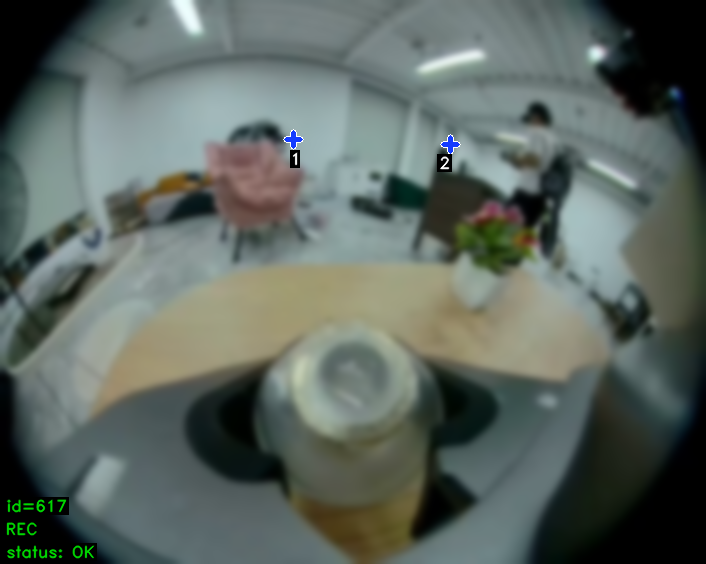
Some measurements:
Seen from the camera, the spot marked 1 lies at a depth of 2.39 m.
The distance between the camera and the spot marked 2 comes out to 3.85 m.
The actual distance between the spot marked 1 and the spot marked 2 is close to 4.72 m.
